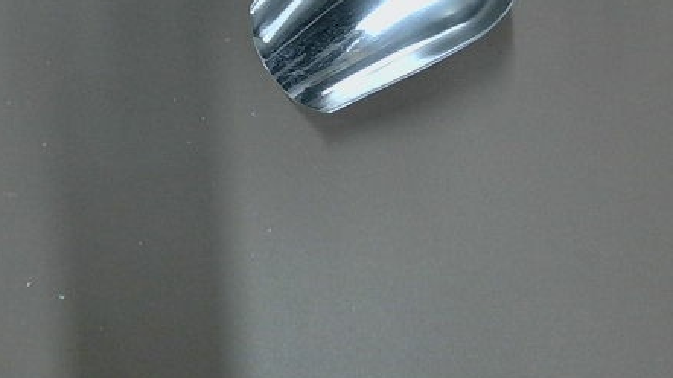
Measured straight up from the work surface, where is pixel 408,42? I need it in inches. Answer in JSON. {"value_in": 1.1}
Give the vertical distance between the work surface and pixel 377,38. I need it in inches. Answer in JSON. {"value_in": 1.0}
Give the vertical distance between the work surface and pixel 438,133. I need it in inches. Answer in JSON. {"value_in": 0.0}
